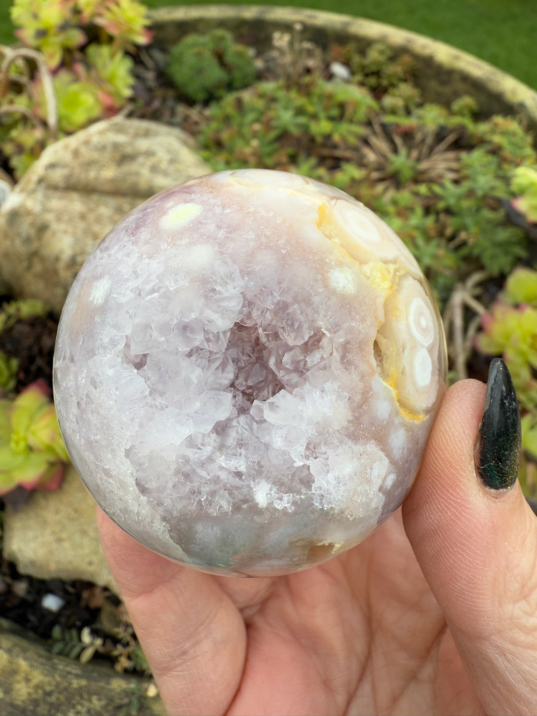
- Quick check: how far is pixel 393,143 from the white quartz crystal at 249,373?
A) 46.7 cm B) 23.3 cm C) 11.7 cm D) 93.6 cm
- B) 23.3 cm
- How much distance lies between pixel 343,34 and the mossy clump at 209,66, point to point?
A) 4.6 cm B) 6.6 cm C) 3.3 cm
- B) 6.6 cm
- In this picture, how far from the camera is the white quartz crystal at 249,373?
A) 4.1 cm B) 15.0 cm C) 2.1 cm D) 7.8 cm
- B) 15.0 cm
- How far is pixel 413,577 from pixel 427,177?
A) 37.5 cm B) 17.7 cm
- B) 17.7 cm
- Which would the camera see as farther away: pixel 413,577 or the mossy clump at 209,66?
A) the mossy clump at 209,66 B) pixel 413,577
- A) the mossy clump at 209,66
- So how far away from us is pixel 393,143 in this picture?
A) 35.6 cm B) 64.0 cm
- A) 35.6 cm
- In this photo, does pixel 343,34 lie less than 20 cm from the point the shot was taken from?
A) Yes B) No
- B) No
